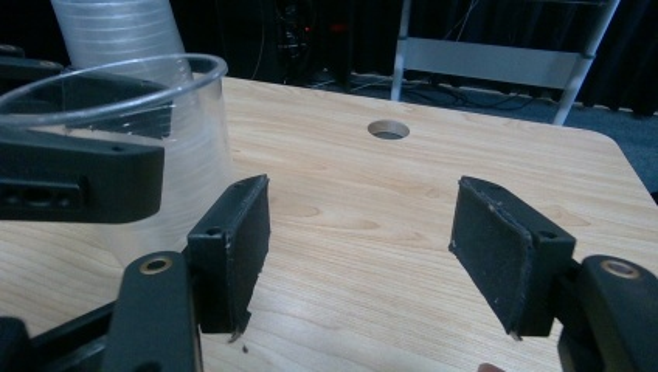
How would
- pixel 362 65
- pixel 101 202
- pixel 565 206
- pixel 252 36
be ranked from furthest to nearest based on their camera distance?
pixel 362 65
pixel 252 36
pixel 565 206
pixel 101 202

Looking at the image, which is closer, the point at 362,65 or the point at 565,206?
the point at 565,206

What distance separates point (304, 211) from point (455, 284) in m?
0.129

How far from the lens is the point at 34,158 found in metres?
0.080

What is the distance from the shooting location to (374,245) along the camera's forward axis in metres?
0.256

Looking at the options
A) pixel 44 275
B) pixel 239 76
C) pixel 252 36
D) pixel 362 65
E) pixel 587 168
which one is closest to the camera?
pixel 44 275

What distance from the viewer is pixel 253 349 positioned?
0.192 metres

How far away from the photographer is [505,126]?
16.24 inches

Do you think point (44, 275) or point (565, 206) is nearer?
point (44, 275)

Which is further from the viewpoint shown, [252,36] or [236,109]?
[252,36]

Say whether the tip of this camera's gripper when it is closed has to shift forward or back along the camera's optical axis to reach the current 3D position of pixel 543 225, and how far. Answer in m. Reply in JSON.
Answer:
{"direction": "back", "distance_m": 0.042}

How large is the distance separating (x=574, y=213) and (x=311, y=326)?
0.801 ft

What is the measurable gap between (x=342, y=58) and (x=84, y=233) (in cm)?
166.9

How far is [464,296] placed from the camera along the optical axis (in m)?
0.220

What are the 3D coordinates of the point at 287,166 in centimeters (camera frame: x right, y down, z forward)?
(-4.1, -1.9, 33.9)

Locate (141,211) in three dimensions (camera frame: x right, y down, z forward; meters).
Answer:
(-0.054, 0.008, 0.097)

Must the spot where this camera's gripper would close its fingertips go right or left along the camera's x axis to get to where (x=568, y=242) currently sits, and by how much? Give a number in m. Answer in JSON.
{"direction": "right", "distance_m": 0.038}

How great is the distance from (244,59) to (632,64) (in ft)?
6.329

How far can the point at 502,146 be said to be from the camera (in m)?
0.375

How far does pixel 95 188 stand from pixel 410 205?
24.5 cm

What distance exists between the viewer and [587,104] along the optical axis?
1873 mm

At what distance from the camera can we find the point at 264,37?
1.479m

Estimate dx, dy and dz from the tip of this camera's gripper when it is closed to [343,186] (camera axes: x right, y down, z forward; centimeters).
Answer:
(0.5, -0.5, 20.1)

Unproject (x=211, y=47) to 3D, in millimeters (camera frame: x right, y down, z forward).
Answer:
(-523, -622, 1508)

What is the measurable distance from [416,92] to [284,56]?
31.19 inches

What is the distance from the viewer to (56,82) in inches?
5.01

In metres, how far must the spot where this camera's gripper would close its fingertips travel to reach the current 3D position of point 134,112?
0.101
